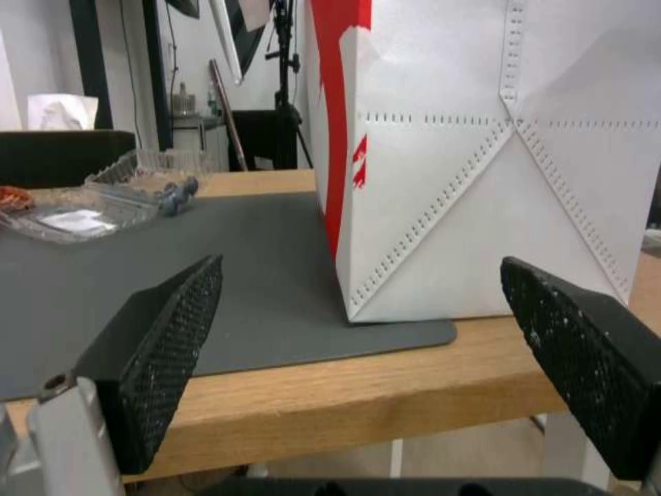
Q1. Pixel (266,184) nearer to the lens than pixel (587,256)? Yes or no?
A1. No.

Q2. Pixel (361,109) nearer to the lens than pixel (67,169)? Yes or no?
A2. Yes.

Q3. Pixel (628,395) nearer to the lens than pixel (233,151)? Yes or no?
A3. Yes.

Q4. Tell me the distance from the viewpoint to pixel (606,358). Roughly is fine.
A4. 75mm.

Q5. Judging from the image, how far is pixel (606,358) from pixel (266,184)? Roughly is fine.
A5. 622mm.

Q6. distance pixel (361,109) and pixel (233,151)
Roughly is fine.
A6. 2729mm.

